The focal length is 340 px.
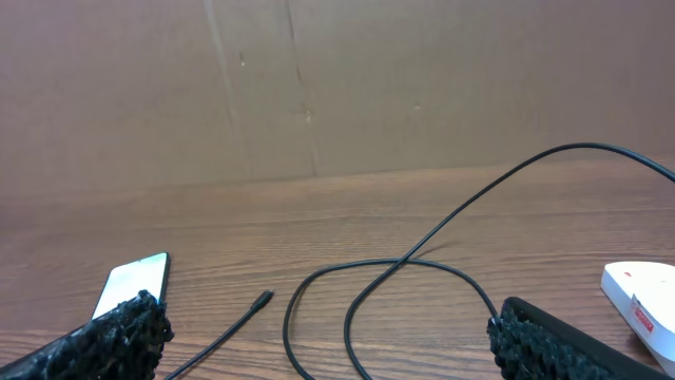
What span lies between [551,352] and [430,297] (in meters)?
0.280

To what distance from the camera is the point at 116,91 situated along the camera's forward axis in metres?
0.658

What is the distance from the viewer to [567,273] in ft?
1.108

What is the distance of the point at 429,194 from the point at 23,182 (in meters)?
0.916

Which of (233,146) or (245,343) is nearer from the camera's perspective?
(245,343)

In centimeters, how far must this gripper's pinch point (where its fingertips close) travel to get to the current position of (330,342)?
23.6

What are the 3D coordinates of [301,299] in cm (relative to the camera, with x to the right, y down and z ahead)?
(-3.6, 11.7, 36.3)

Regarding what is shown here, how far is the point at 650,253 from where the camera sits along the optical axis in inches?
13.63

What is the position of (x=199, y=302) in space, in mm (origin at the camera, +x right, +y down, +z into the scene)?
(-151, 128, 382)

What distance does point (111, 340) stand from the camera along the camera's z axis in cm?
7.1

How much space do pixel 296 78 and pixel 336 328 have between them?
42.3 centimetres

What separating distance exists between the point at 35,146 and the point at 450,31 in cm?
87.8

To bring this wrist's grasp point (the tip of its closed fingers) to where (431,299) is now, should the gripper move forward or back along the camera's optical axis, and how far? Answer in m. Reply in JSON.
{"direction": "forward", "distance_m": 0.241}

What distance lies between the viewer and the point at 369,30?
0.538 meters

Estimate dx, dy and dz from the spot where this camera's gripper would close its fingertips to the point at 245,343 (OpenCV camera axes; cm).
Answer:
(-8.4, 11.1, 22.6)

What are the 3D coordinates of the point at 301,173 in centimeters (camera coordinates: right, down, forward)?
(-6.5, -2.9, 66.0)

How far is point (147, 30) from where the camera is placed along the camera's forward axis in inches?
23.57

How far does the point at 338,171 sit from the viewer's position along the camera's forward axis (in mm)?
646

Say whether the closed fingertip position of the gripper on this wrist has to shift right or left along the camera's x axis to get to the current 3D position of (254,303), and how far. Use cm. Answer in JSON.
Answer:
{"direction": "left", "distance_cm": 8.5}

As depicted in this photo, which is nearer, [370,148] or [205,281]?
[205,281]

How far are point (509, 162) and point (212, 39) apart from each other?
0.552 meters

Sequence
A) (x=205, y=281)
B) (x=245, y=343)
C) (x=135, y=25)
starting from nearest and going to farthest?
(x=245, y=343) → (x=205, y=281) → (x=135, y=25)

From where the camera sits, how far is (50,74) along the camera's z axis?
66.6 centimetres

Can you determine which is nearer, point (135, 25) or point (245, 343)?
point (245, 343)

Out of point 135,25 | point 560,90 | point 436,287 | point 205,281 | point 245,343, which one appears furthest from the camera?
point 135,25

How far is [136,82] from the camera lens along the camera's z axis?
64.3 cm
